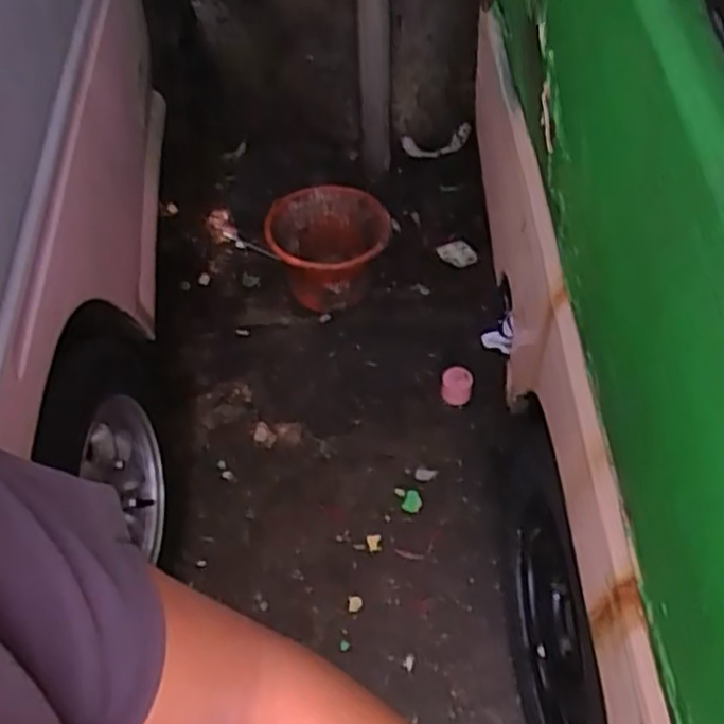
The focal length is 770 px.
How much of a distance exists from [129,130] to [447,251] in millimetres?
770

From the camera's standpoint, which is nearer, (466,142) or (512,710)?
(512,710)

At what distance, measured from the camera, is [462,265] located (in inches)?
69.72

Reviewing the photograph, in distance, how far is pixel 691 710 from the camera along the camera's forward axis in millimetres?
542

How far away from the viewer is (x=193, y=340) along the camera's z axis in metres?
1.70

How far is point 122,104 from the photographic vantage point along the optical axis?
130.1 centimetres

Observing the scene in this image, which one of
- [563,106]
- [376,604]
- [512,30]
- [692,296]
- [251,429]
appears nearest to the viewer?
[692,296]

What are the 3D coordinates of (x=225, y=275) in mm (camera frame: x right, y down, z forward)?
(-326, -208, 1809)

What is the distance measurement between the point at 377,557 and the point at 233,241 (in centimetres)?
85.3

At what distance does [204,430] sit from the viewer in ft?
5.10

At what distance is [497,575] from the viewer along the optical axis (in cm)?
136.8

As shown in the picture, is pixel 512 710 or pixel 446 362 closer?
pixel 512 710

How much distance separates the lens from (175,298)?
1766 millimetres

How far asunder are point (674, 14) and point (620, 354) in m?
0.27

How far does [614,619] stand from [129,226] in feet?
3.51

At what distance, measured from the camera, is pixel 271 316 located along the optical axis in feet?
5.54

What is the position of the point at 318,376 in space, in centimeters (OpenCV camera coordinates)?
(-9.2, 3.0, 160.6)

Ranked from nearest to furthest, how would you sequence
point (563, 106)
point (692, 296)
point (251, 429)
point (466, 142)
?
1. point (692, 296)
2. point (563, 106)
3. point (251, 429)
4. point (466, 142)

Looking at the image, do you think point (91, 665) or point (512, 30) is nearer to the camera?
point (91, 665)

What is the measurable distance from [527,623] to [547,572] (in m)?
0.14

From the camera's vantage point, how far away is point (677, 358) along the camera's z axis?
20.67 inches

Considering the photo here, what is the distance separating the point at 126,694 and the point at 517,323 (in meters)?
0.81

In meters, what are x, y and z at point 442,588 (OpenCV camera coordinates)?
(0.142, 0.400, 1.372)
